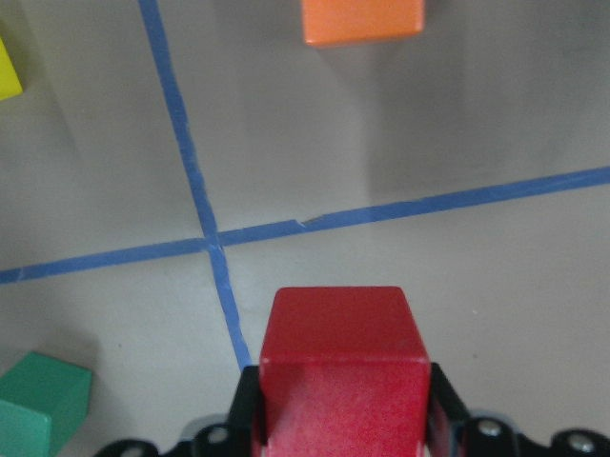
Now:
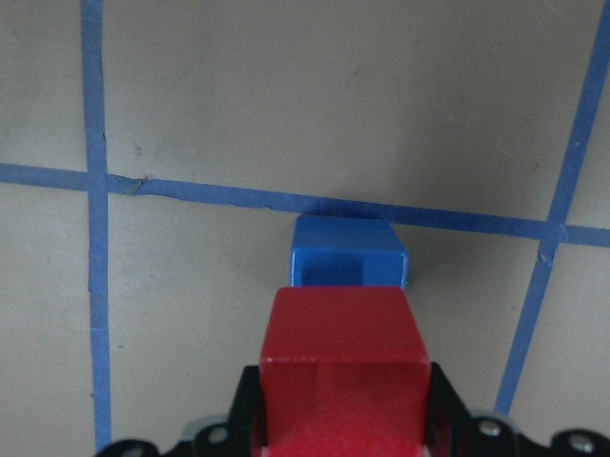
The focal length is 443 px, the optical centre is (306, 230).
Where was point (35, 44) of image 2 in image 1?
[583, 60]
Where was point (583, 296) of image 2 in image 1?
out of view
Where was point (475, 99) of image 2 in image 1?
out of view
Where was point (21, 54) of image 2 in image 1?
[569, 73]
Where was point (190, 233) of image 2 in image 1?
out of view
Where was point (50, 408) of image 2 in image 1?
[574, 388]
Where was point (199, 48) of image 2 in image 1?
out of view
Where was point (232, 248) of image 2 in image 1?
out of view
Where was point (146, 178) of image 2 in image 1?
out of view
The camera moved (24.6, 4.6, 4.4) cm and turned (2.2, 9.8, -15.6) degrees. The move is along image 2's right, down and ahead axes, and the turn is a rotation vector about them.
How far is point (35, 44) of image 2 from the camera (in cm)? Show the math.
In image 1: (583, 60)
Lens distortion: small
Corrected for the turn = (583, 60) rotated by (-2.2, -9.8, 15.6) degrees = (514, 156)
Shift in x = 514 − 35 = 479 px
Pixels from centre = 514 − 306 = 208 px
Depth = (focal length × move right − pixels from centre × move ahead) ÷ shift = (443 × 24.6 − 208 × 4.4) ÷ 479 = (10897.8 − 915.2) ÷ 479 = 9982.6 ÷ 479 = 20.8 cm
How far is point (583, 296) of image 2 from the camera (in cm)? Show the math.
In image 1: out of view, so can't triangulate
Depth by eye ≈ 24.3 cm
